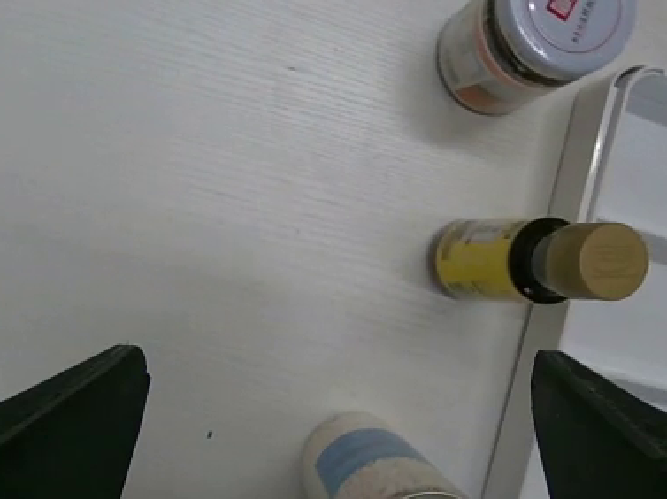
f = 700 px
(1) How far off is the spot at pixel x=467, y=61 from the spot at pixel x=273, y=473 in centimeters? A rough figure will do.
Solution: 24 cm
(2) How far off is the spot at pixel x=250, y=131 from the spot at pixel x=406, y=39 in centimeters? A rough figure will do.
Solution: 10 cm
(3) How far off is the spot at pixel x=579, y=324 from the spot at pixel x=485, y=296 in centimeters? A rough figure will do.
Solution: 10 cm
(4) depth of the spot at pixel x=273, y=473
(in centimeters) A rough figure will do.
Solution: 37 cm
(5) Distance of the spot at pixel x=467, y=61 from the lens in centimeters? A rough figure will do.
Solution: 35 cm
